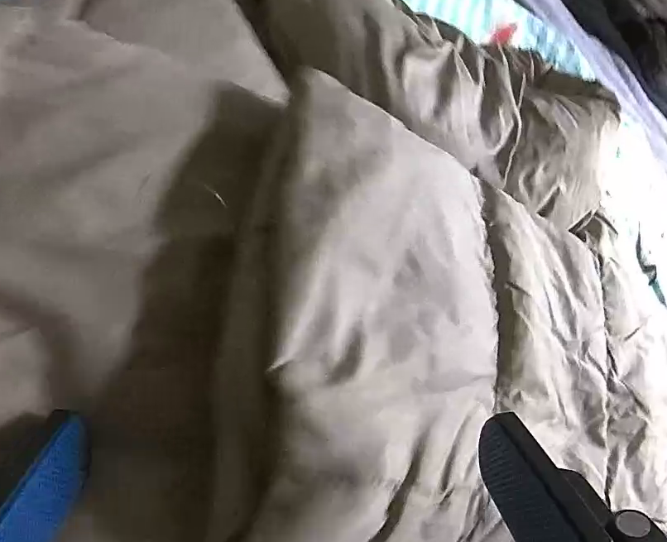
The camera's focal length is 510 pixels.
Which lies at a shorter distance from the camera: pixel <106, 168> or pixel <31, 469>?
pixel <31, 469>
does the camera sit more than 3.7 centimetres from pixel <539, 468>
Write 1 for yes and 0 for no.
1
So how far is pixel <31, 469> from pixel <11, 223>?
approximately 6.1 centimetres
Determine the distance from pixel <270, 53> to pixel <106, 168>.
approximately 9.3 centimetres
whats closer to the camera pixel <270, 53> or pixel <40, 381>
pixel <40, 381>
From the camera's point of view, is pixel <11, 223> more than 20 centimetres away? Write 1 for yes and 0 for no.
0
